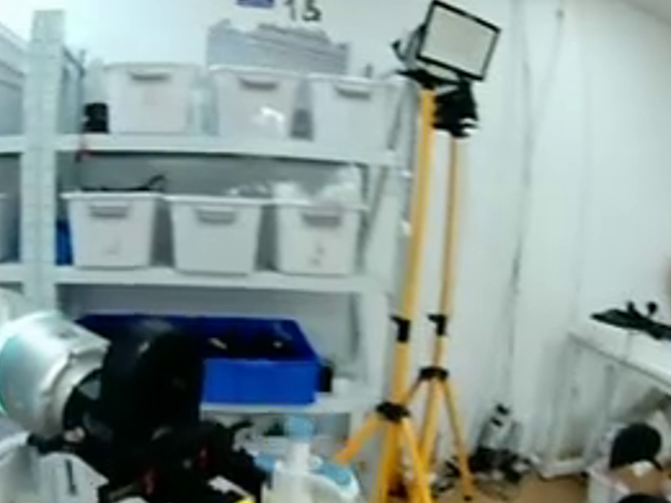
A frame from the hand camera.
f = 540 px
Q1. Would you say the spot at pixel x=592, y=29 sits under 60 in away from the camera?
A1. no

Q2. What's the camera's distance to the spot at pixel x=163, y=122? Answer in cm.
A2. About 159.3 cm.

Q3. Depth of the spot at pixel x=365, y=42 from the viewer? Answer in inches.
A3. The depth is 89.9 in.

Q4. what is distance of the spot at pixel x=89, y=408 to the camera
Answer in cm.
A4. I'd say 31.6 cm.

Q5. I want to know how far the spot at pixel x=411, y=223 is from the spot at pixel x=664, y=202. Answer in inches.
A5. I'd say 83.0 in.

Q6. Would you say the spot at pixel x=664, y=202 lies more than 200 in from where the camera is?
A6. no

